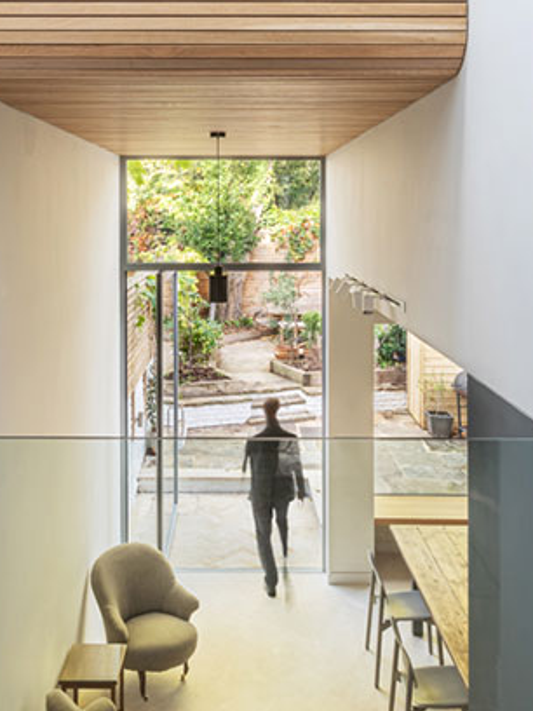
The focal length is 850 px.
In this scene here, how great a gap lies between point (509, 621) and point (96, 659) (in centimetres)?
110

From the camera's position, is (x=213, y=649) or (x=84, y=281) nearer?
(x=213, y=649)

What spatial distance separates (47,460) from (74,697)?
2.12 feet

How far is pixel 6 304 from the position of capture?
340 cm

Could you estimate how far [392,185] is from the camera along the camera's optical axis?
4122 millimetres

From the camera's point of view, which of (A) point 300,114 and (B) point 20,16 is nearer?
(B) point 20,16

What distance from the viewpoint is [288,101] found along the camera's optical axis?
146 inches

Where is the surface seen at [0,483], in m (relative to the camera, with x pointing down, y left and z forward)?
(0.36, 0.75, 2.36)

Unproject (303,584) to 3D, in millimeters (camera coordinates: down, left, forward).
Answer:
(617, -100, 2306)

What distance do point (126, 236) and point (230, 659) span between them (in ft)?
17.2

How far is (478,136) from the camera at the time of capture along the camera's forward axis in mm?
2647

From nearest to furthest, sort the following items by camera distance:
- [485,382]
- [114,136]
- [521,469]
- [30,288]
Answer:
[521,469], [485,382], [30,288], [114,136]

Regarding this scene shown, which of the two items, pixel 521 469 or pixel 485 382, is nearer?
pixel 521 469

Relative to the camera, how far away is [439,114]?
3.11 meters

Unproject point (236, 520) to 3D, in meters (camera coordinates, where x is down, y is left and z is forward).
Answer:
(0.45, 0.08, 2.32)

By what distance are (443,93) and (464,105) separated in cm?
28

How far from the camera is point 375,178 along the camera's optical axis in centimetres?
460

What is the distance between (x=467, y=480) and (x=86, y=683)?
117 centimetres

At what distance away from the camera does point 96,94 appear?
3362 millimetres

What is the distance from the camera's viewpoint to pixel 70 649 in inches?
90.0

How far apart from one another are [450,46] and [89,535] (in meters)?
1.85

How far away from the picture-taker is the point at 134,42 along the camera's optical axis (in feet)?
8.43

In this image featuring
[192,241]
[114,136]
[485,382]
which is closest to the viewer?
[485,382]
